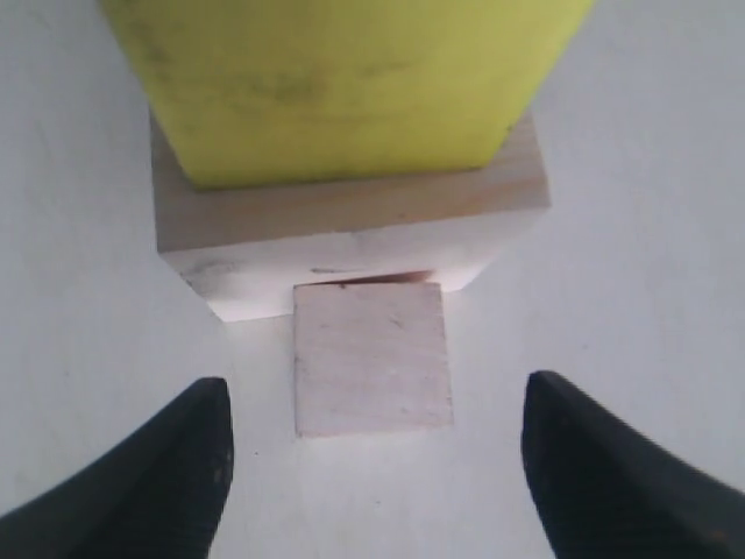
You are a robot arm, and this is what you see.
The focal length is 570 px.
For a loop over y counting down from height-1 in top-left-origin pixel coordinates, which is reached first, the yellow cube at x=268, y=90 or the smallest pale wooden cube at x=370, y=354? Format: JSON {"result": "the smallest pale wooden cube"}
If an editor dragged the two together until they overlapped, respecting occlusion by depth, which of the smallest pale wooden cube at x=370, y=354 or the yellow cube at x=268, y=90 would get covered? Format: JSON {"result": "the smallest pale wooden cube"}
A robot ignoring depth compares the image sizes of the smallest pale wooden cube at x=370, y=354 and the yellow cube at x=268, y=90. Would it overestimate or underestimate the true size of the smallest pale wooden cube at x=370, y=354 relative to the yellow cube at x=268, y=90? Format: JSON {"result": "underestimate"}
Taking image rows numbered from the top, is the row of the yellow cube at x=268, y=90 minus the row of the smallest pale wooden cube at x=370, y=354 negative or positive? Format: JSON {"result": "negative"}
